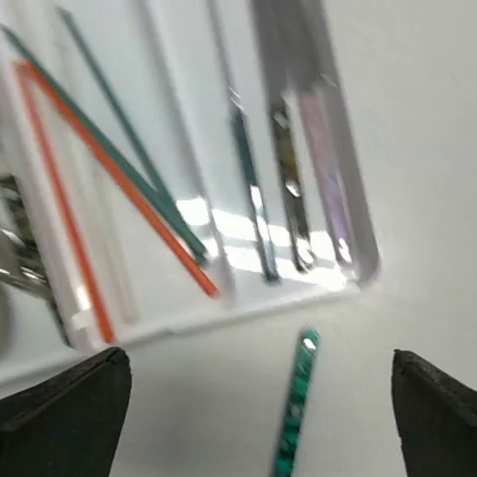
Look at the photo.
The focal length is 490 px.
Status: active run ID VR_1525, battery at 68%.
Q: how far in front of the tool tip is the orange chopstick at (130, 190), along the approach
No need to be exact.
A: 179 mm
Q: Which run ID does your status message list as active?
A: The active run ID is VR_1525.
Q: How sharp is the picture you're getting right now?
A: It's rather soft and blurry, especially towards the top and left.
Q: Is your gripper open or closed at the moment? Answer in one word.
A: Open
Q: Is the orange chopstick at (130, 190) on the gripper's right or left side?
A: left
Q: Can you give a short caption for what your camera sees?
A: A compartmented tray of slim utensils sits on a pale surface, with a green patterned handle lying in front of it.
Q: The point at (288, 457): left or right of the hand?
A: right
